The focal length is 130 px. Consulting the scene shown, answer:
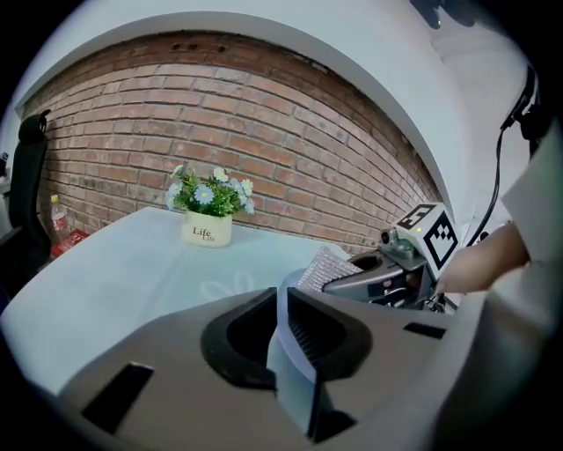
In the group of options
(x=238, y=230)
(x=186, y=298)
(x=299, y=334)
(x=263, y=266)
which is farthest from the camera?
(x=238, y=230)

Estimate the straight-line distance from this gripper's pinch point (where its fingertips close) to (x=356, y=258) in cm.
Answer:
15.1

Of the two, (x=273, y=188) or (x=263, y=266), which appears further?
(x=273, y=188)

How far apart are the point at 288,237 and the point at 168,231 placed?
1.252ft

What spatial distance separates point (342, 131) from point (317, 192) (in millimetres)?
273

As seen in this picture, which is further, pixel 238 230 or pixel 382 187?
pixel 382 187

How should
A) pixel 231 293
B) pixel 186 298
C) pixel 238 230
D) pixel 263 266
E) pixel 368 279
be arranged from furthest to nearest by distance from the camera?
pixel 238 230 → pixel 263 266 → pixel 231 293 → pixel 186 298 → pixel 368 279

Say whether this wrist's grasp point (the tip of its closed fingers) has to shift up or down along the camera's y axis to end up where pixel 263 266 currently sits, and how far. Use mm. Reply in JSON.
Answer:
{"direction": "down", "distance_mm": 41}

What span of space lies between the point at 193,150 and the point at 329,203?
1.786 feet

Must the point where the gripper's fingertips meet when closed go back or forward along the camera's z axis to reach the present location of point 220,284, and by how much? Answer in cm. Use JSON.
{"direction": "forward", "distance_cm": 9.4}

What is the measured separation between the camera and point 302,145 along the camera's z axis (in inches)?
16.86

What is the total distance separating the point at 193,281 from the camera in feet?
0.61

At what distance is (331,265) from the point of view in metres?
0.17

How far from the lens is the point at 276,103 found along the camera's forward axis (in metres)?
0.35

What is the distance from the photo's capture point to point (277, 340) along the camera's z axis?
0.474ft

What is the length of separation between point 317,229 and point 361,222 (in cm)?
27.2

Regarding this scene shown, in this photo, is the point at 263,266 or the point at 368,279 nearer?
the point at 368,279

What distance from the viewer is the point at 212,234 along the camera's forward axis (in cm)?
27.8

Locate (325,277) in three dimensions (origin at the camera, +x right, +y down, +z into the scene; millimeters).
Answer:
(58, 71, 166)

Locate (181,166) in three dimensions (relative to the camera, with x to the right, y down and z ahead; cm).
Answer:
(-20.3, -11.8, 22.1)

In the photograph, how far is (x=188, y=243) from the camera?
0.27 meters

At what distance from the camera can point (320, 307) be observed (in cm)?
6.8

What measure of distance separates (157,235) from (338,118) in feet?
2.29

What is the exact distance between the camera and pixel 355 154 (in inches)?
19.25

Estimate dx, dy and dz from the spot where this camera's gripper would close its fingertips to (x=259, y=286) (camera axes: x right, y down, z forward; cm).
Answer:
(-4.7, 6.0, 12.0)

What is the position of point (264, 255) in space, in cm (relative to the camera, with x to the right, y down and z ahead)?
(-4.4, 7.8, 33.8)

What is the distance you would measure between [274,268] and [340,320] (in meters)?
0.26
